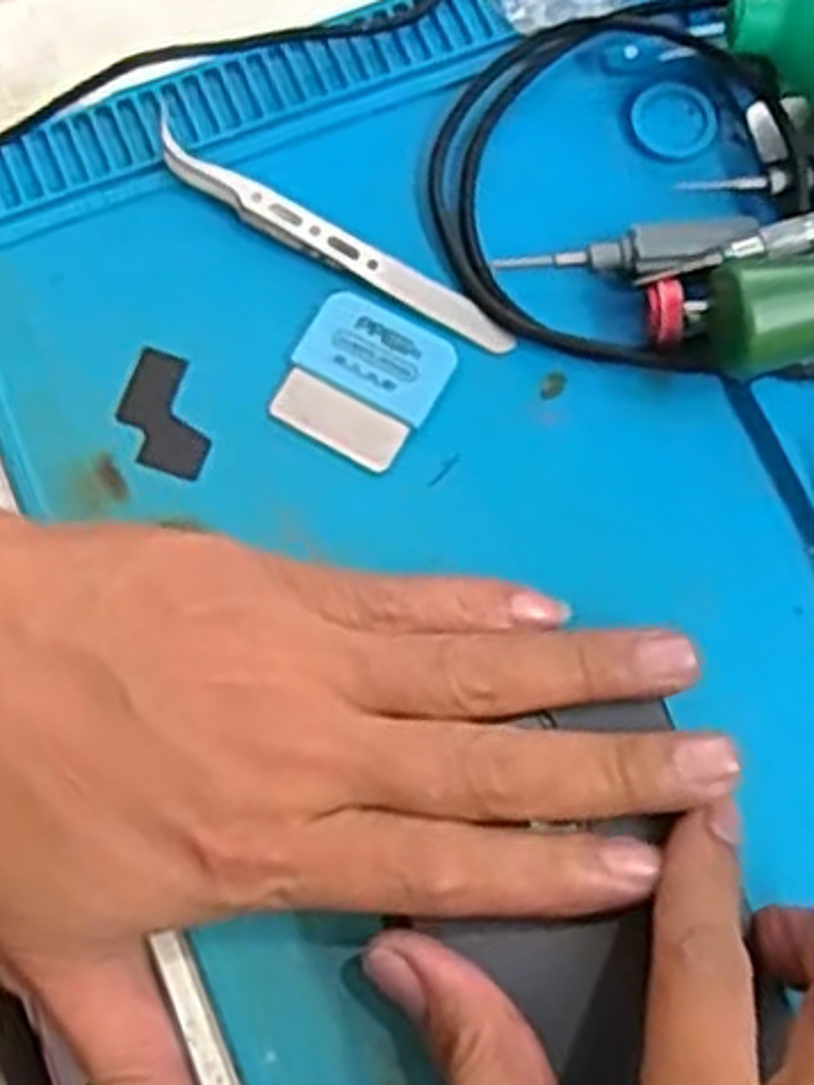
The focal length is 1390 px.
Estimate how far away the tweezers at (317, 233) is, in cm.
37.9
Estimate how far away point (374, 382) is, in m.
0.369
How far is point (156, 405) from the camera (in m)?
0.367
